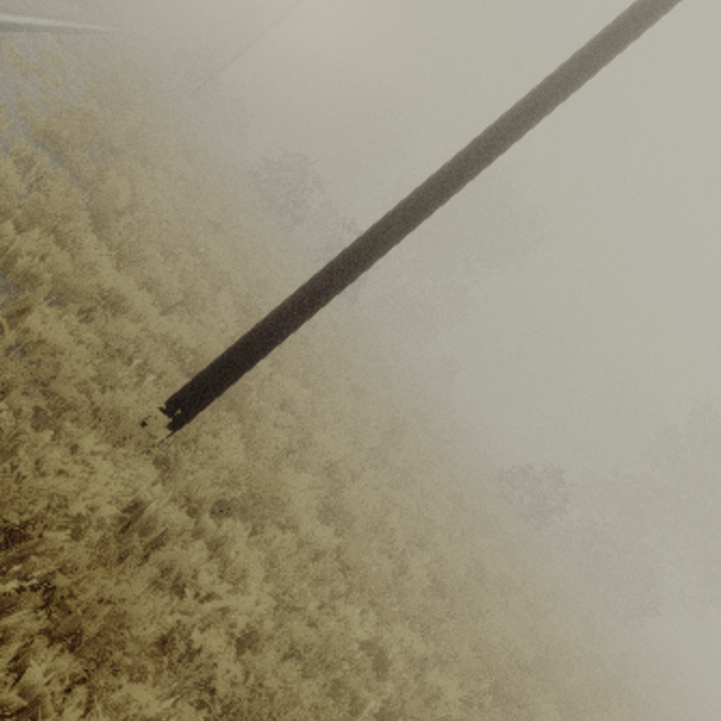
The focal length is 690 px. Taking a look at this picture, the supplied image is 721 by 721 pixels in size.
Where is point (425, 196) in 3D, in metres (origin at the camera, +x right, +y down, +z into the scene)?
(0.56, -1.41, 5.90)

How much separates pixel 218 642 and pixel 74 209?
5793mm

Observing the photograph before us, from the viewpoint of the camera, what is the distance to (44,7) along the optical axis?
2019 cm

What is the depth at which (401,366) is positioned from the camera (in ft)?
101

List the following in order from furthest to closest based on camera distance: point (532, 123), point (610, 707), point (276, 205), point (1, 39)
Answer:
point (276, 205), point (610, 707), point (1, 39), point (532, 123)

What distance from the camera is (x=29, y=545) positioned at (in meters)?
4.30

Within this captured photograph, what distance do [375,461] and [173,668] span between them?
892 centimetres

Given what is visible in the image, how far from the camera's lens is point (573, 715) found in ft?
36.6

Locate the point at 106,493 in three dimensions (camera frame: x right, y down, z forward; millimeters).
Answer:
(-1725, 903, 4733)

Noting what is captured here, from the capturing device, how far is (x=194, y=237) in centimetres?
1408

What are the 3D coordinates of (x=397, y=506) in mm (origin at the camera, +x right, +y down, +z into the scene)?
(603, 2373, 11247)

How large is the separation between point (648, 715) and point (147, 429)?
697 inches

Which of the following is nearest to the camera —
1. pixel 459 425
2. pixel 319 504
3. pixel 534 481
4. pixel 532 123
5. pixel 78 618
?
pixel 78 618

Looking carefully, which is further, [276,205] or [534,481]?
[276,205]

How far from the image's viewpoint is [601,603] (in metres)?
28.7

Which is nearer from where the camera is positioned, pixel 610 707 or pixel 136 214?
pixel 136 214

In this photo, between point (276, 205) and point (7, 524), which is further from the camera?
point (276, 205)

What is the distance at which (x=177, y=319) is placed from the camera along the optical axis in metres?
9.63

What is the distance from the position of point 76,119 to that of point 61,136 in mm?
539

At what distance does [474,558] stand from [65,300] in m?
10.5

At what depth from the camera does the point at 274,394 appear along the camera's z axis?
1042 centimetres
